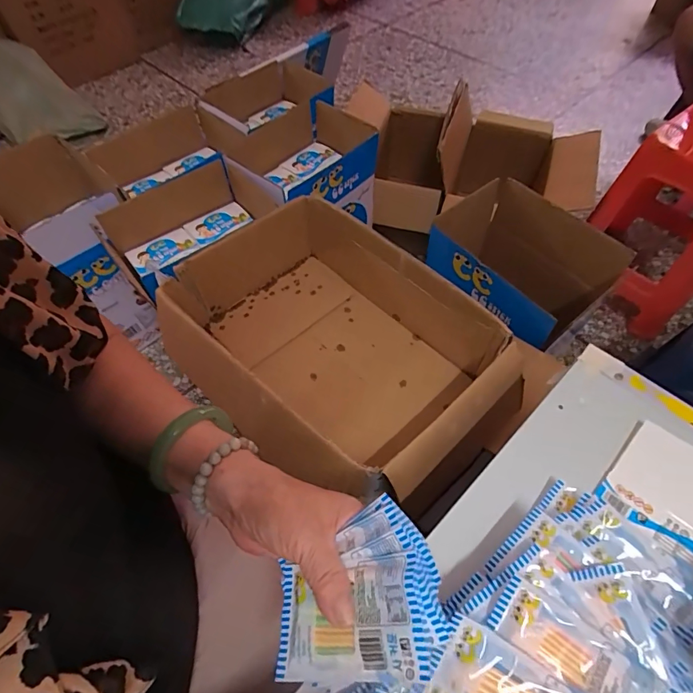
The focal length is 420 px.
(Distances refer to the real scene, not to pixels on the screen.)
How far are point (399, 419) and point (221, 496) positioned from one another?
41.3 cm

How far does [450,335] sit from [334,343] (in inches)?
7.93

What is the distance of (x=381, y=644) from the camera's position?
0.769 feet

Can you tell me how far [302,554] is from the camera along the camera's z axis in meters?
0.259

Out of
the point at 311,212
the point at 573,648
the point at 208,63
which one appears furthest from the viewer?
the point at 208,63

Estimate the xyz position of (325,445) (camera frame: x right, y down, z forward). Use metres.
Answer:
(-0.025, 0.118, 0.496)

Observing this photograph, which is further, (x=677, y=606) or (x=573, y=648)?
(x=677, y=606)

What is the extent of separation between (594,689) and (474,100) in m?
2.418

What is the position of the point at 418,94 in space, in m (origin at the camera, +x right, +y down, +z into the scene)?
(0.353, -1.242, 2.090)

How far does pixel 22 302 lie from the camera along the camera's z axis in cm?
25.5

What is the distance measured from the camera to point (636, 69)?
6.486 ft

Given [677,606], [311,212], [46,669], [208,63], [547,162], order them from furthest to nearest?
[208,63], [547,162], [311,212], [677,606], [46,669]

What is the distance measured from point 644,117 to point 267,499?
2.248 meters

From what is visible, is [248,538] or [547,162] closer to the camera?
[248,538]

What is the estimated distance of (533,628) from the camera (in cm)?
26.4

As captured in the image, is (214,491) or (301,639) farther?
(214,491)

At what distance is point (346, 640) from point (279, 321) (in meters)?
0.581

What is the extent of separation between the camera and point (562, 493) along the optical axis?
36.2 centimetres

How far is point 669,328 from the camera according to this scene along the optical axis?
125.8 centimetres

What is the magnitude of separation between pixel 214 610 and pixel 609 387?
0.448 metres

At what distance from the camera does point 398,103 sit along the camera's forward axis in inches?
81.04

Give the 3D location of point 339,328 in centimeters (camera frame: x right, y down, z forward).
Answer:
(-1.3, -3.2, 76.2)

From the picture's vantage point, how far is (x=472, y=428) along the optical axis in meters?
0.555
